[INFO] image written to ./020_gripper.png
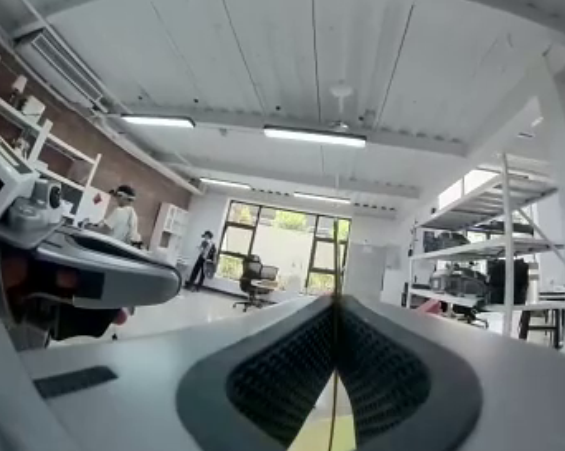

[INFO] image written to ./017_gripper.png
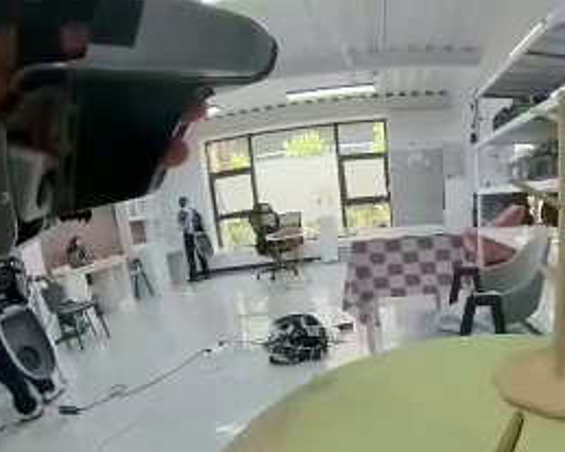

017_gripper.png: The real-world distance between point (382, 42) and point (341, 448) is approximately 4.31 m.
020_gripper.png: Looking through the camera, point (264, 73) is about 2.28 m away.
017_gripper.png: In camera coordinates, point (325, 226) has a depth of 5.57 m.
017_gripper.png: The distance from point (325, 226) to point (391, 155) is 1.55 m.
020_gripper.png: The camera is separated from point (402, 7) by 1.17 m.
